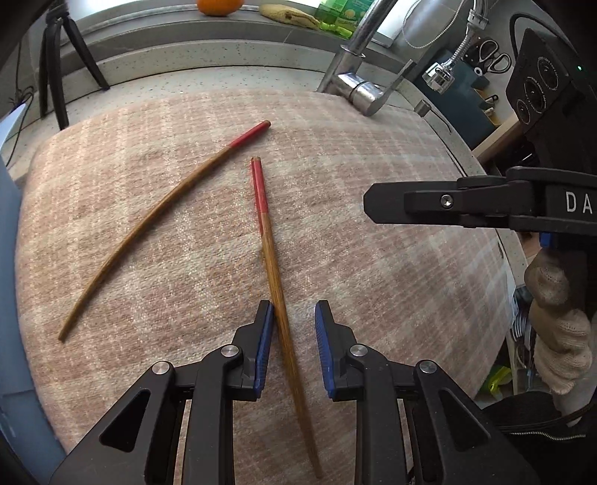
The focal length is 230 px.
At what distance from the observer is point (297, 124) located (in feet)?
0.609

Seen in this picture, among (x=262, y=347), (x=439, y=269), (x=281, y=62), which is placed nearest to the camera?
(x=262, y=347)

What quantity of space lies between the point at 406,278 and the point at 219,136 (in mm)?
182

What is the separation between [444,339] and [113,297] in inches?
9.58

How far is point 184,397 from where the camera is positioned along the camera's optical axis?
0.064 m

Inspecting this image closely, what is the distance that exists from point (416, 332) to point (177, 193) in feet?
0.634

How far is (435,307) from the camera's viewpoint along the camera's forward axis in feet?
0.535

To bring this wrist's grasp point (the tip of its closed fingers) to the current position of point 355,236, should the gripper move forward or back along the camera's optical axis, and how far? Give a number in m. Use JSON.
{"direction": "forward", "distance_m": 0.029}

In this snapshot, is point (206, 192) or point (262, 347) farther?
point (206, 192)

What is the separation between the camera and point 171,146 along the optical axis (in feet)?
0.456

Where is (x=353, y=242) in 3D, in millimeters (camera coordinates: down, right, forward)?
(-4, 42, 158)

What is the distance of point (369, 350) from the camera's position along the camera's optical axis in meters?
0.077

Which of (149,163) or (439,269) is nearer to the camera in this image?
(149,163)

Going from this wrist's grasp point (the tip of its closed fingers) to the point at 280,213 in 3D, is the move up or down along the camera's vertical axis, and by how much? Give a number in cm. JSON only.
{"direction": "up", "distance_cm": 5.7}

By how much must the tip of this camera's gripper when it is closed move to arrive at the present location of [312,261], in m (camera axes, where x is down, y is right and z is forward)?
(-0.026, 0.012, 0.013)

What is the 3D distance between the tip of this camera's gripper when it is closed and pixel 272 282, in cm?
2.0

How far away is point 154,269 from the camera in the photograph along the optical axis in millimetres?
110

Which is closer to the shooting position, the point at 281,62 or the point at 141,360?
the point at 141,360

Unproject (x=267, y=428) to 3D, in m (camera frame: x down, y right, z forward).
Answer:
(0.099, -0.015, 0.097)

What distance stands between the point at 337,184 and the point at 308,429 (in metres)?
0.173

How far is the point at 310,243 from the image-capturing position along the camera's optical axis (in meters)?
0.147

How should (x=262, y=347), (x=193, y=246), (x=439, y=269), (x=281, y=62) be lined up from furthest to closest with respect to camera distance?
1. (x=281, y=62)
2. (x=439, y=269)
3. (x=193, y=246)
4. (x=262, y=347)

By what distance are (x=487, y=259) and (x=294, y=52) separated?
444mm

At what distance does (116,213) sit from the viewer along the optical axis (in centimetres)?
11.0

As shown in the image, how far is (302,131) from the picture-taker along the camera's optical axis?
0.184 m

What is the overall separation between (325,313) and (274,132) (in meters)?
0.149

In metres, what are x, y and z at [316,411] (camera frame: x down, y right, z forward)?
(0.095, 0.013, 0.109)
